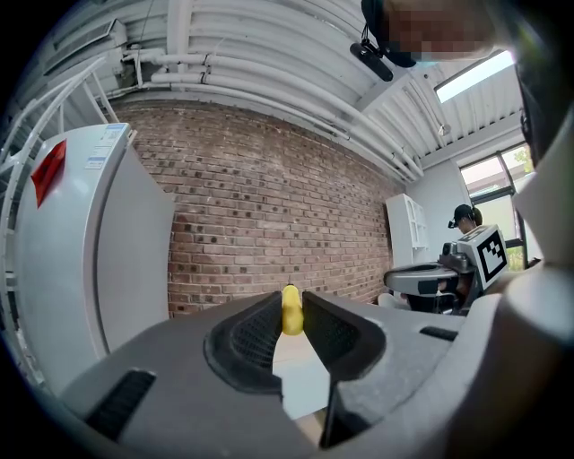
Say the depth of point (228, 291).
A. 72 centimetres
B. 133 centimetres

A

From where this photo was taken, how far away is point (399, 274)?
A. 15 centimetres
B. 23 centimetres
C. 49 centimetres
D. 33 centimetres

A

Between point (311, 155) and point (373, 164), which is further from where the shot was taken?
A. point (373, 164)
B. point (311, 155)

A

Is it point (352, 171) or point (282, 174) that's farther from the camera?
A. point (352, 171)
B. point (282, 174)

A

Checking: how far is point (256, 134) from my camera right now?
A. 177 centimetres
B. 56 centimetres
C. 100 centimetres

C

